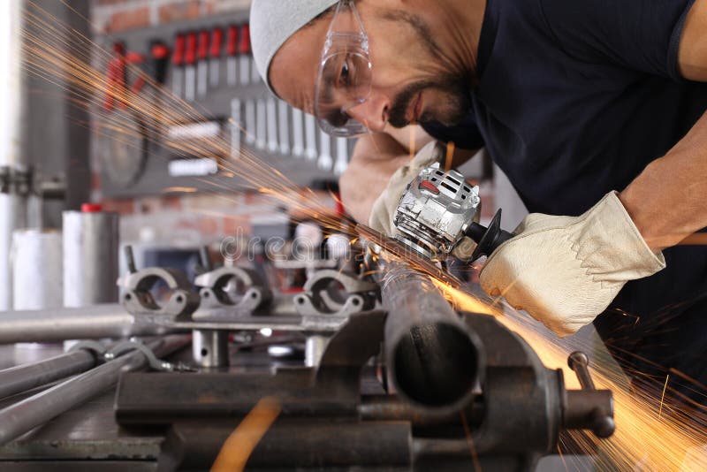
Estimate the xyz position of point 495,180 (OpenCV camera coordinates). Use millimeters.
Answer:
(652, -254, 2826)

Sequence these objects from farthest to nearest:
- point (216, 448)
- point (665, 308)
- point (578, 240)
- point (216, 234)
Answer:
point (216, 234), point (665, 308), point (578, 240), point (216, 448)

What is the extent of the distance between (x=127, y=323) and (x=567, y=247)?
944mm

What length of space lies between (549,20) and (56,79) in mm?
1759

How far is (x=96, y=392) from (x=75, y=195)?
1.37 meters

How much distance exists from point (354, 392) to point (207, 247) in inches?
42.4

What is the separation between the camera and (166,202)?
15.1 feet

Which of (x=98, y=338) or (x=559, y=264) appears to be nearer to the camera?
(x=559, y=264)

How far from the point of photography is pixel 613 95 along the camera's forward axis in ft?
3.94

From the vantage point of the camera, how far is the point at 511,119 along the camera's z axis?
1.35 metres

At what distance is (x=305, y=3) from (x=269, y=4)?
10 centimetres

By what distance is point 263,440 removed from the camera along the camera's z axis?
22.6 inches

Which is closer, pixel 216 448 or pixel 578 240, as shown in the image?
pixel 216 448

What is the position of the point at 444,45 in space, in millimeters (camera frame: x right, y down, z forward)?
(214, -445, 1437)

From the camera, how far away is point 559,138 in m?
1.28

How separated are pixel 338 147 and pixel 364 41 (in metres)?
2.49

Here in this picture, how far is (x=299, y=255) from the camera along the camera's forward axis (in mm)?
3100

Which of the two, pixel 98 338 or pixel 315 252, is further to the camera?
pixel 315 252

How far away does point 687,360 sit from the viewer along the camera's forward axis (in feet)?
4.30

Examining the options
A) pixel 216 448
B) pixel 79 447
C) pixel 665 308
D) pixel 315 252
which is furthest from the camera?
pixel 315 252

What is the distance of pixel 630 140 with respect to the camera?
1.26 m

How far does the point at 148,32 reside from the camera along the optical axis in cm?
441

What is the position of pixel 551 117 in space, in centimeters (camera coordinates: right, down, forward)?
(40, -24, 125)
